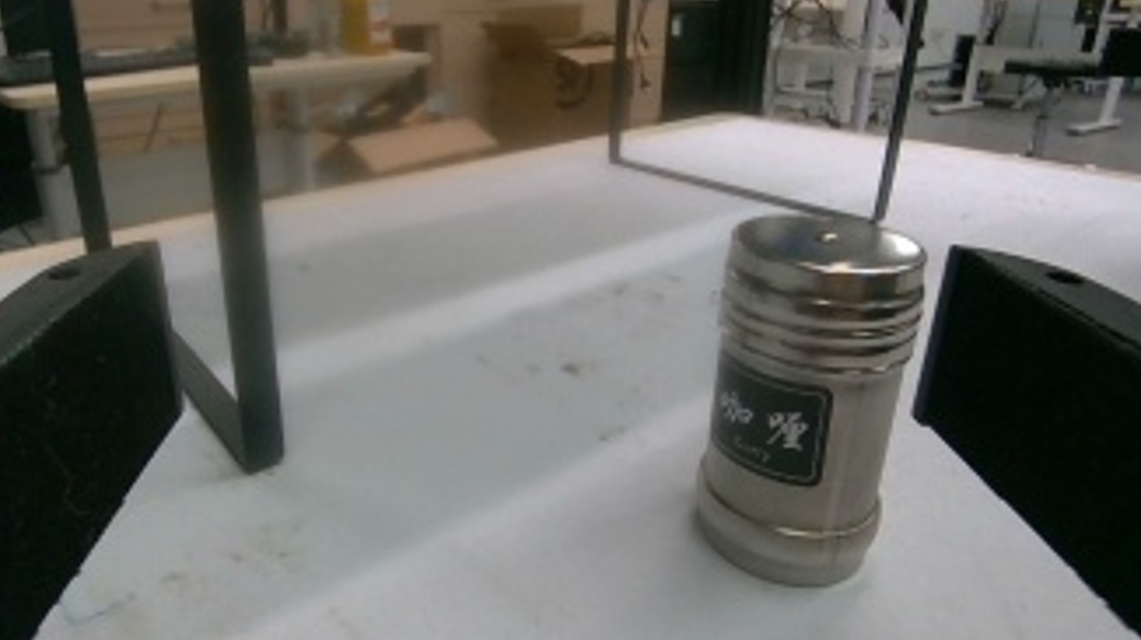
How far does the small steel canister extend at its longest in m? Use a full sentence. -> In real life, the small steel canister is about 0.086 meters long.
